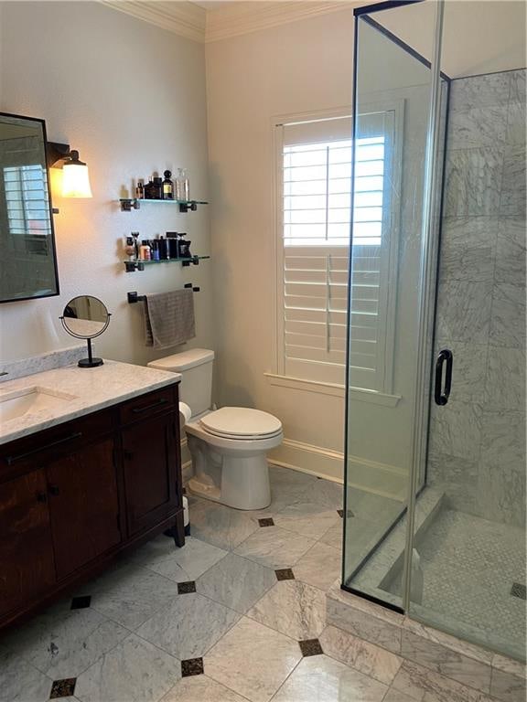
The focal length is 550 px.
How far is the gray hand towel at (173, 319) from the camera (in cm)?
320.3
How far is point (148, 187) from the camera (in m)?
3.012
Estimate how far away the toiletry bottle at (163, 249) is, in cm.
314.6
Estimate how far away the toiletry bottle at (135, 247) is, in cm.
300.3
